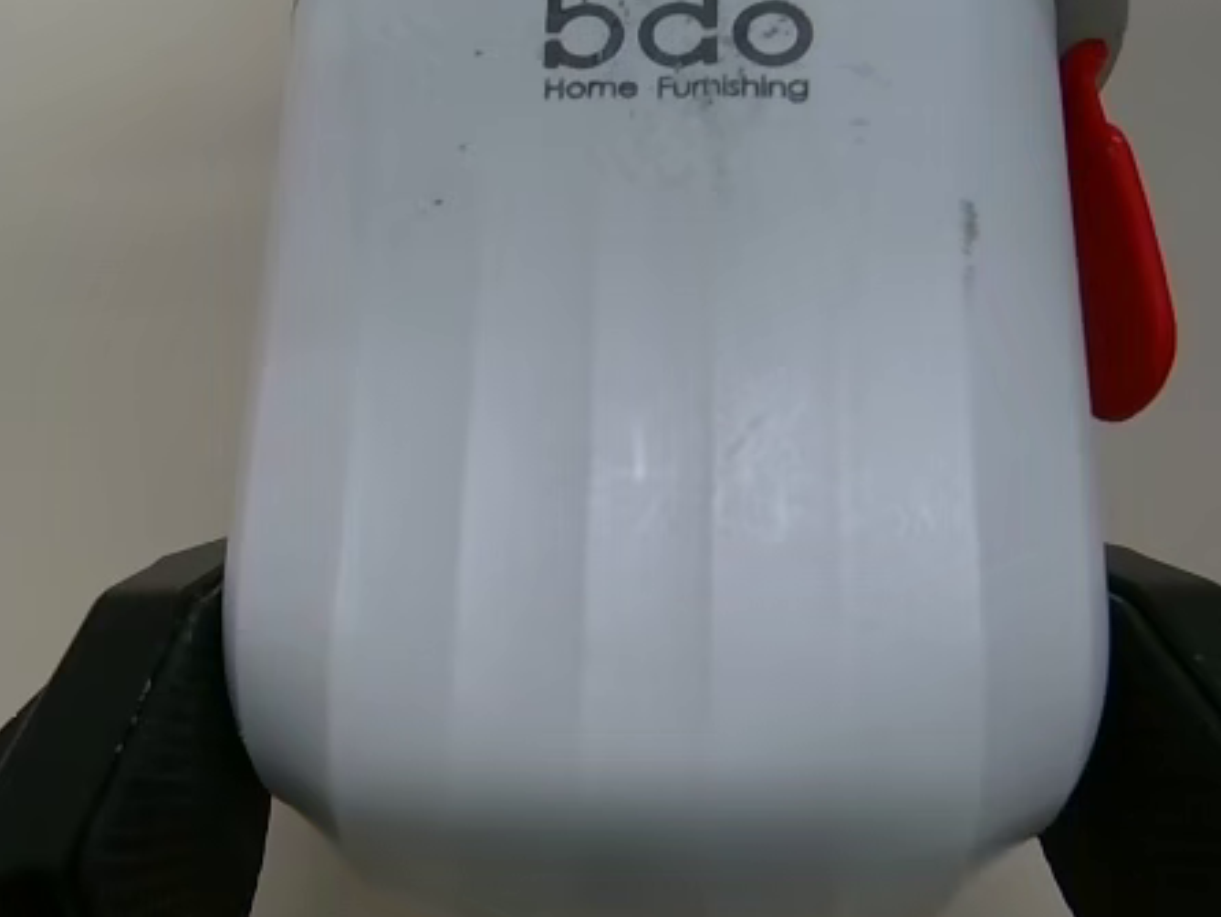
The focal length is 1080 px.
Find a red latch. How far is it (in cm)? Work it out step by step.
Pixel: (1115, 242)
Edge pixels: (1103, 46), (1138, 411)
Span in pixels = sqrt((1138 - 1103)^2 + (411 - 46)^2) = 367 px
Actual span: about 2.9 cm
Depth = focal length * actual span / span in pixels = 1080 * 2.9 / 367 = 8.5 cm
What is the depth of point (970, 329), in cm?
6.9
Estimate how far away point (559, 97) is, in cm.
7.5
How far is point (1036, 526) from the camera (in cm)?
6.7
